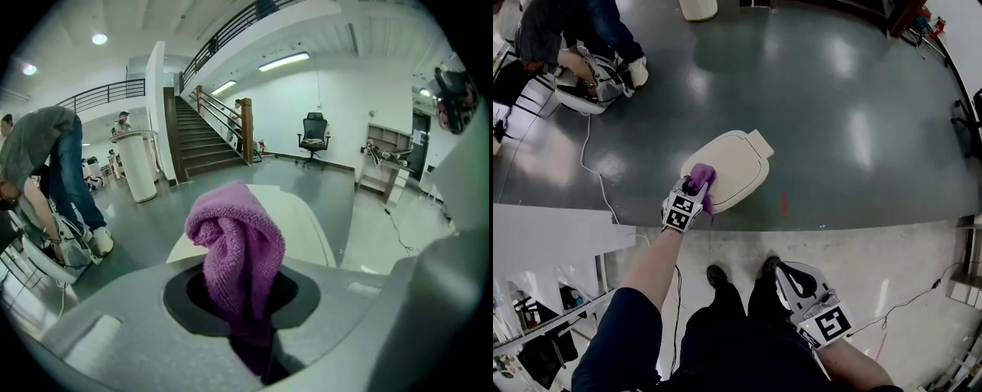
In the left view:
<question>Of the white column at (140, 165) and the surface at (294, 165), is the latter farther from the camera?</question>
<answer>yes</answer>
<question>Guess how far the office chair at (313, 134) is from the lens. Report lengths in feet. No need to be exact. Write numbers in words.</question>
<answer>seven feet</answer>
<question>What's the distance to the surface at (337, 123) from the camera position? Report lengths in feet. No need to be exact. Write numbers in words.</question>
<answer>six feet</answer>
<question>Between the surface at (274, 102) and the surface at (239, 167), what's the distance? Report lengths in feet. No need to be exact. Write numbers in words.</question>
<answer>seven feet</answer>
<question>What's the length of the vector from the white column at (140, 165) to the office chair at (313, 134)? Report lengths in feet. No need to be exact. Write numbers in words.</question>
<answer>ten feet</answer>
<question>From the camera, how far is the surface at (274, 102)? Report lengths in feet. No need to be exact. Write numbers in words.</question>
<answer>eight feet</answer>
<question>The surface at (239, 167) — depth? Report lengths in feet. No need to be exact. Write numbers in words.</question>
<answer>seven feet</answer>
